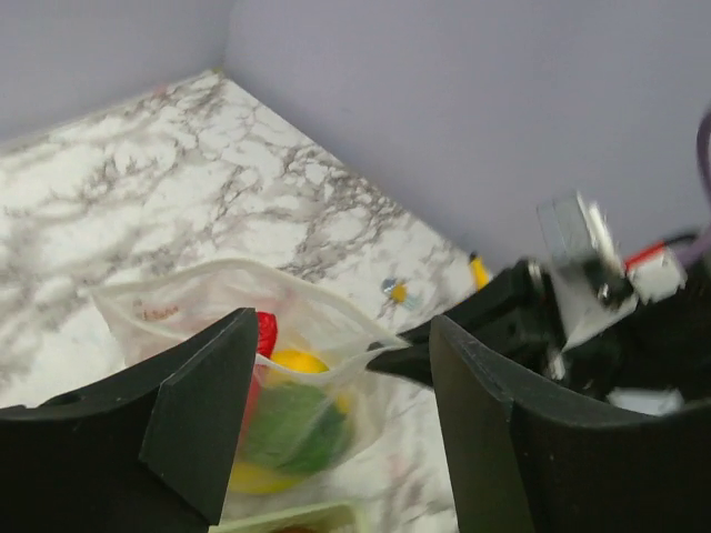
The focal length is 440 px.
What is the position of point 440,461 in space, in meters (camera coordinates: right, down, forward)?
(0.100, 0.232, 0.530)

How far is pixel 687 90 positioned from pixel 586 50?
0.136 meters

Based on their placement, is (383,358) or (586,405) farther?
(383,358)

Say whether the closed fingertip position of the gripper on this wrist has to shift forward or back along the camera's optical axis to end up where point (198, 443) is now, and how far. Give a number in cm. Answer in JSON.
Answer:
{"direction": "back", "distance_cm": 5.1}

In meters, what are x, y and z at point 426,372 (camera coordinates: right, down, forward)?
(0.048, 0.071, 0.308)

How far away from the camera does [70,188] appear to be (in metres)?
0.536

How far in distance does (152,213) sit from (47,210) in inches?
4.50

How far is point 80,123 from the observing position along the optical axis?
23.70 inches

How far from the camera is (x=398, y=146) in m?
0.771

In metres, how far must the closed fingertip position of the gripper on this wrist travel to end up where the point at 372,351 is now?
0.166

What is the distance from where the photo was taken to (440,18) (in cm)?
63.0

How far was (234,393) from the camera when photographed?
126mm

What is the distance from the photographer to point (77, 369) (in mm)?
423

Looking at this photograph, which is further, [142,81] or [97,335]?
[142,81]

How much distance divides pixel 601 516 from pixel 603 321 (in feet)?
0.712

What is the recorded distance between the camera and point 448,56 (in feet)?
2.148

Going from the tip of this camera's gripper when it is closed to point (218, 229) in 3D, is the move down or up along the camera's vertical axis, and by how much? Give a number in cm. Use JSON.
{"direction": "up", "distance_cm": 7.7}

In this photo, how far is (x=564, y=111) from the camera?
2.064 feet

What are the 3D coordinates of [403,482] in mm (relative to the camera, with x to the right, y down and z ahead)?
(52, 241, 496)

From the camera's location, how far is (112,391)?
79 millimetres

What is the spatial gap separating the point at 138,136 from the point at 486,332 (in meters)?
0.593

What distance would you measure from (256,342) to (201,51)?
0.769 meters

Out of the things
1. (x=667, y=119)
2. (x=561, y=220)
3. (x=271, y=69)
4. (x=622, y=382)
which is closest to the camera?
(x=561, y=220)

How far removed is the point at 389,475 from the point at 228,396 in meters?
0.428

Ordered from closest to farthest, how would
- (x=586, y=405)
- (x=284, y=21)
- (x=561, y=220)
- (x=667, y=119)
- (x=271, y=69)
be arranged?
(x=586, y=405) < (x=561, y=220) < (x=667, y=119) < (x=284, y=21) < (x=271, y=69)

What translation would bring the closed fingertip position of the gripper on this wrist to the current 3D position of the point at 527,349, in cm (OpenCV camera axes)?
(10.1, 2.5, 9.5)

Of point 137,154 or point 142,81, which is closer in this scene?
point 137,154
